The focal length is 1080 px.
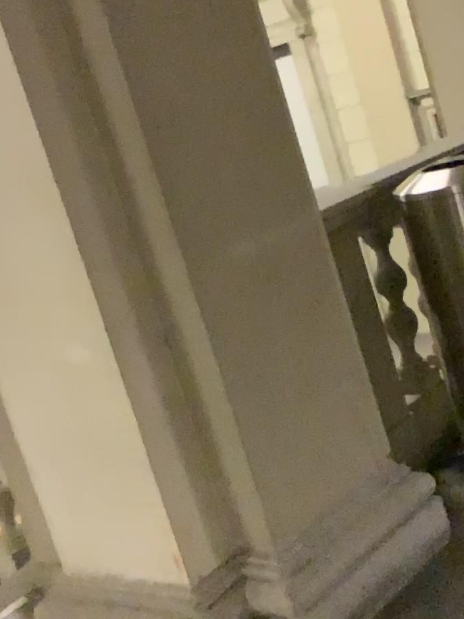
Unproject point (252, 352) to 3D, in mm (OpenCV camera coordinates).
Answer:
(54, 110, 2815)

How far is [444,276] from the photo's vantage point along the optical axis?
337 centimetres

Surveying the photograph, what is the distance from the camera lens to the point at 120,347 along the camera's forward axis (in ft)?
8.68

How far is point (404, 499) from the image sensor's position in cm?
310

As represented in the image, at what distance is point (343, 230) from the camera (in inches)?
147

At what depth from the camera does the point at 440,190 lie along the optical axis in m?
3.26

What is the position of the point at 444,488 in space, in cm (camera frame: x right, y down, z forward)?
(69, 58, 351)

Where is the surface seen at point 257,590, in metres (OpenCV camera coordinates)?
(0.07, 0.71, 2.76)

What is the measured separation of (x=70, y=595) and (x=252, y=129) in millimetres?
1414

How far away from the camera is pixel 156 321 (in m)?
2.75

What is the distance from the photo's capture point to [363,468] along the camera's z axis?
3.08 meters

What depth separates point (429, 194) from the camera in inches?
129

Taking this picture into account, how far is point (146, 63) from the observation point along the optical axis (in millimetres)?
2637
